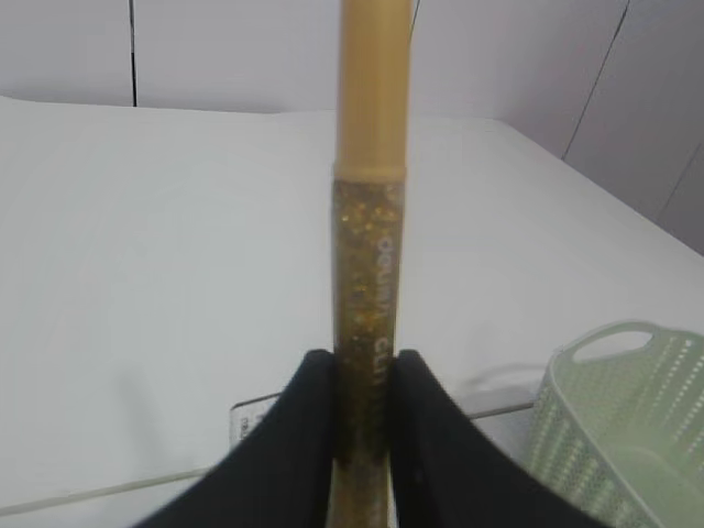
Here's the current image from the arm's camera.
Query: Can you tell if the upright gold glitter glue tube @ (369, 265) is more than 8 in away from the camera?
Options: No | Yes
Result: No
Query: Can you tell if the point at (23, 35) is more than 12 in away from the camera?
Options: Yes | No
Result: Yes
Query: Can you tell if the point at (343, 123) is more than 1.8 in away from the camera?
Options: Yes | No
Result: Yes
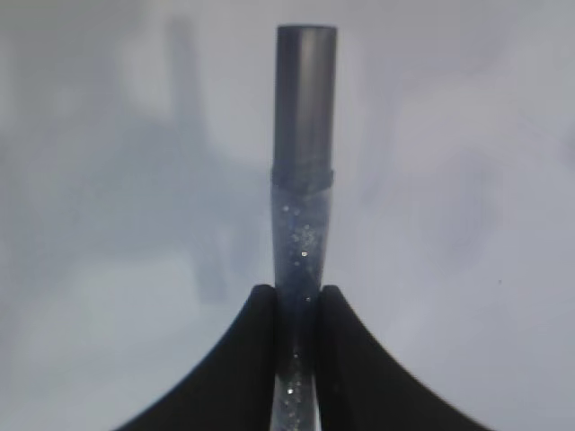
Query: Can you tell if the colored glue @ (301, 189) is more than 9 in away from the camera?
Options: Yes | No
Result: No
Query: Can you tell if the point at (384, 74) is more than 15 in away from the camera?
Options: No | Yes
Result: No
Query: Can you tell if the point at (30, 189) is more than 20 in away from the camera?
Options: Yes | No
Result: No
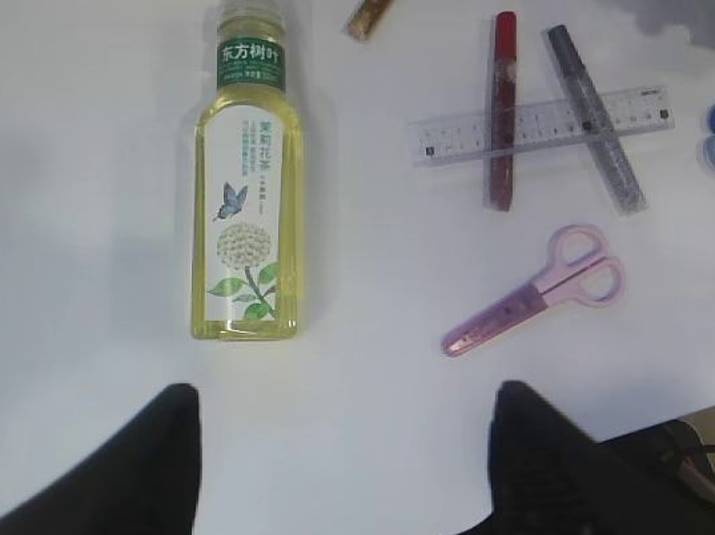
Query: Can you tell if the bottle @ (249, 197) is more than 30 in away from the camera?
Options: No | Yes
Result: No
Query: Can you tell if the point at (107, 282) is more than 40 in away from the camera?
Options: Yes | No
Result: No
Query: Can you tell if the point at (173, 354) is more than 28 in away from the camera?
Options: No | Yes
Result: No
